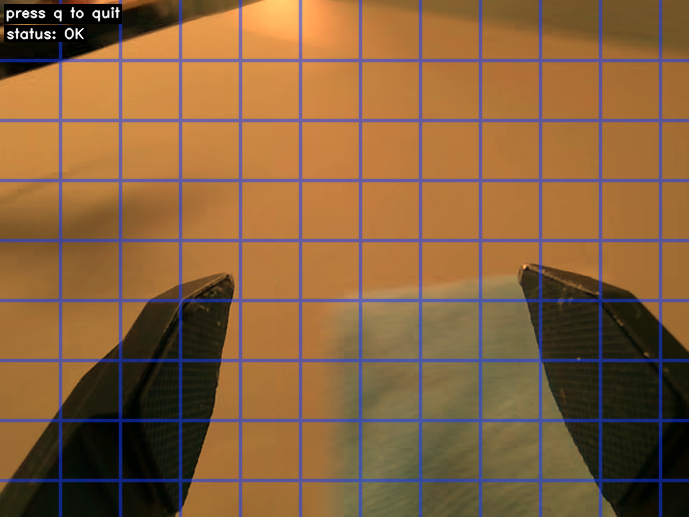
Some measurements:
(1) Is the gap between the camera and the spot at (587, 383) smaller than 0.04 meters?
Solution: No.
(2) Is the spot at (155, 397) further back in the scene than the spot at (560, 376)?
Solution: No.
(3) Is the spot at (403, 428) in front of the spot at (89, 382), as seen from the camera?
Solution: No.
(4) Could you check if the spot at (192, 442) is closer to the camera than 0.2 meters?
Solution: Yes.
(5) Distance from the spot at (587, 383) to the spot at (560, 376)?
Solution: I'd say 0.009 meters.
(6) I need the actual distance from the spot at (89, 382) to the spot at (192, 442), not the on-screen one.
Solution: I'd say 0.022 meters.
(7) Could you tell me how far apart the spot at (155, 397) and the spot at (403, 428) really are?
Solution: 0.119 meters or so.
